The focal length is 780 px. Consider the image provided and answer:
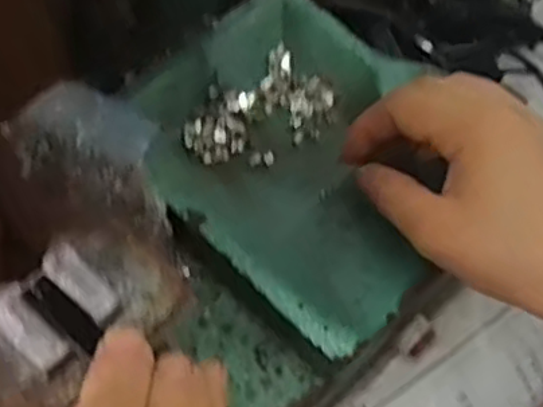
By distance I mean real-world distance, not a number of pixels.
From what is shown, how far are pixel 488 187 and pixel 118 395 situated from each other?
18.3 cm

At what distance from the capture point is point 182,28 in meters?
0.44

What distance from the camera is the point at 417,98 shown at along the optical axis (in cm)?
34.5

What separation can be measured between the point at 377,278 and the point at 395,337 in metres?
0.05

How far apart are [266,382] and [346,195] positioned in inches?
4.14

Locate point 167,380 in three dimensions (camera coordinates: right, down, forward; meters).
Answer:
(-0.027, 0.046, 0.202)

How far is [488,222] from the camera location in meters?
0.31

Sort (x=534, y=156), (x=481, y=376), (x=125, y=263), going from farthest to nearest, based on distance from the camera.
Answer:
(x=481, y=376) > (x=534, y=156) > (x=125, y=263)

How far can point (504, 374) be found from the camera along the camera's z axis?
1.353 ft

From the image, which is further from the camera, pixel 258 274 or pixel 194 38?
pixel 194 38

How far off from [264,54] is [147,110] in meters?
0.07

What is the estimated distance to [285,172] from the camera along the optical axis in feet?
1.37

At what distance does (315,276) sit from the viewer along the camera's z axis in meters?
0.38

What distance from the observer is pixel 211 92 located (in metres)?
0.43

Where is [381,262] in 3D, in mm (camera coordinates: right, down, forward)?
(54, 29, 382)

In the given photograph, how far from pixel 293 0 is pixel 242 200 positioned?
0.13m

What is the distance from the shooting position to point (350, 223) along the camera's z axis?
15.65 inches

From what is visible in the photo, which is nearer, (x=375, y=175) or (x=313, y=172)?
(x=375, y=175)

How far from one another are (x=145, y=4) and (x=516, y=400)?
0.28 meters

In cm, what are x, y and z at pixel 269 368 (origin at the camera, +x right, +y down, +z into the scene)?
(-0.1, 8.1, 37.6)

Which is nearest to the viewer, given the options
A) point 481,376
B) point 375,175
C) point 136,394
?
point 136,394

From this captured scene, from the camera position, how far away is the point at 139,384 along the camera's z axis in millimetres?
200
